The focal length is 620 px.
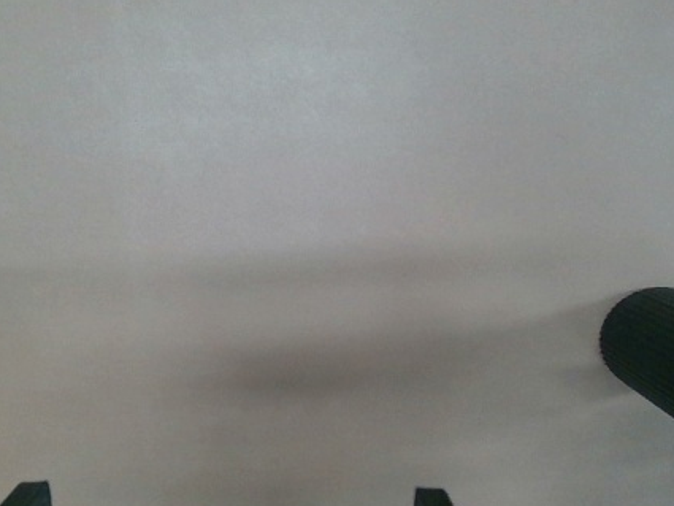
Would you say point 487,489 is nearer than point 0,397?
No

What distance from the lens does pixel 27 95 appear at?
50.1 centimetres

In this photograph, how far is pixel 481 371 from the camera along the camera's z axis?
56.7cm

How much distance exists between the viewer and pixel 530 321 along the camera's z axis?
0.563 metres

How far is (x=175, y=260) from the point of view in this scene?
53.1 centimetres

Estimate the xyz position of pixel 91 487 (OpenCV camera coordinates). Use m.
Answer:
(-0.235, 0.225, 0.559)

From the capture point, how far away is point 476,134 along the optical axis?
53.4cm

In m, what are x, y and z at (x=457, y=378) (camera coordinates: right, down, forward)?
(0.108, 0.114, 0.566)

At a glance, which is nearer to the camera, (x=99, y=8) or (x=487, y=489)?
(x=99, y=8)

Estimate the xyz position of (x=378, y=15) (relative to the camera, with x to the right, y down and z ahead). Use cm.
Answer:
(3.3, -19.4, 51.3)

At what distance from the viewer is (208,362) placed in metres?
0.547

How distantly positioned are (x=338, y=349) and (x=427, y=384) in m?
0.088

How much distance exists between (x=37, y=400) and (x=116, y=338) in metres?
0.099

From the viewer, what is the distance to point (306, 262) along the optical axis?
21.26 inches

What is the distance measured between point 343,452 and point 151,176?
306 millimetres

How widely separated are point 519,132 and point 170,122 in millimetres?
295

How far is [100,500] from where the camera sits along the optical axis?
22.10 inches

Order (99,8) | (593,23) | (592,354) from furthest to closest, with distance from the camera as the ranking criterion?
(592,354) > (593,23) > (99,8)

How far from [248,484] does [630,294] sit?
38.7 cm

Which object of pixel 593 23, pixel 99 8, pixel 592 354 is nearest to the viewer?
pixel 99 8

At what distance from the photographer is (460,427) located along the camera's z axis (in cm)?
57.4

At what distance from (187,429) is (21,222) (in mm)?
239

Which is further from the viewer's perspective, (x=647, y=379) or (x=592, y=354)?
(x=592, y=354)
